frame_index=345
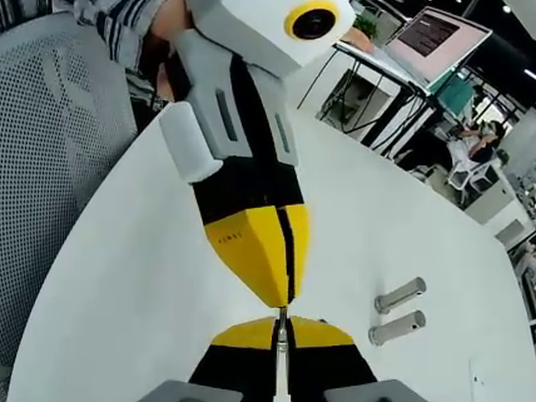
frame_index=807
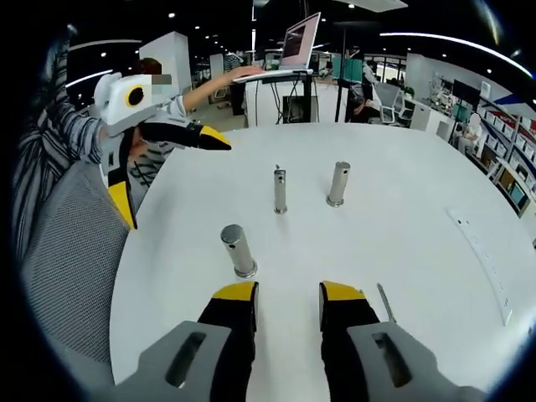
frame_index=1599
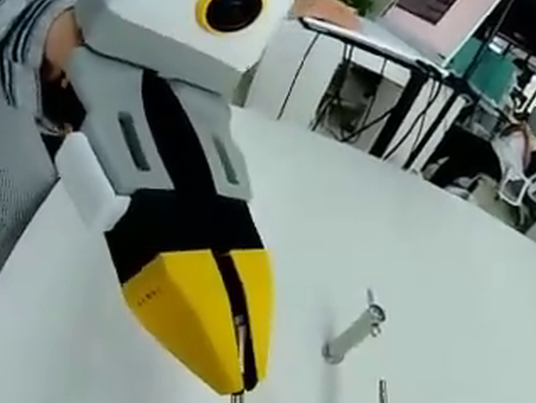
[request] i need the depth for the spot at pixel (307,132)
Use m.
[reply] 0.526 m
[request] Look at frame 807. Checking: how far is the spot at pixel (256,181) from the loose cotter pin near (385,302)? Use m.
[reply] 0.260 m
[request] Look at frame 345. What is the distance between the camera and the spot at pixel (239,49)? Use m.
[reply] 0.117 m
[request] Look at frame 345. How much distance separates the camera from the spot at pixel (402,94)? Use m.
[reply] 0.662 m
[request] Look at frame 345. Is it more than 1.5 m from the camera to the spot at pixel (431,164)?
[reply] yes
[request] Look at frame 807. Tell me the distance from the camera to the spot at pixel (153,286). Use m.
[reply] 0.159 m
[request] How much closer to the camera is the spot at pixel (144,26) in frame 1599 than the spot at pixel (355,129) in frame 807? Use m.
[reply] 0.386 m
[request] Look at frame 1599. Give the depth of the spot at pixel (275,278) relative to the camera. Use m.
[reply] 0.291 m
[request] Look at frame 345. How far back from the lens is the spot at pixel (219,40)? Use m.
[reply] 0.107 m
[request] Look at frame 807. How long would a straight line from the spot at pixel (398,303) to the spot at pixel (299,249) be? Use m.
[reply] 0.137 m
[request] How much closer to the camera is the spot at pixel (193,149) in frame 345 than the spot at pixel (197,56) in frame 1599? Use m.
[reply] 0.043 m
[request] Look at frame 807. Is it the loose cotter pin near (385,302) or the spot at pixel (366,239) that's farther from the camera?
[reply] the spot at pixel (366,239)
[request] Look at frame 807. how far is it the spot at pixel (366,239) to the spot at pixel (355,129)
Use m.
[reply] 0.435 m
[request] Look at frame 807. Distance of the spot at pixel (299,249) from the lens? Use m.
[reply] 0.202 m
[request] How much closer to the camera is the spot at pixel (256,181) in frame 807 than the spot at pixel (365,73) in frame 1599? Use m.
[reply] 2.017 m
